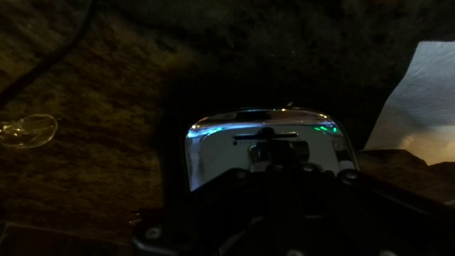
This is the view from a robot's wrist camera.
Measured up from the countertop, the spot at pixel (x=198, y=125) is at 47 millimeters.
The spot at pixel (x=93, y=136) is 0 millimeters above the countertop.
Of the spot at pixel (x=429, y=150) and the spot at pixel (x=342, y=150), the spot at pixel (x=342, y=150) is higher.
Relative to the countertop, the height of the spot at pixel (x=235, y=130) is 51 millimeters.
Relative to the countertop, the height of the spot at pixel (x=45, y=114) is 0 millimeters.
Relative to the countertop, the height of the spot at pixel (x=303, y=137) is 61 millimeters.
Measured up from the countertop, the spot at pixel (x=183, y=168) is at 77 millimeters.
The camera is 179 millimeters above the countertop.
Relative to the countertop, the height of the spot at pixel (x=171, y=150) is 60 millimeters.
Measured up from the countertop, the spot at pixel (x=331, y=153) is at 75 millimeters.
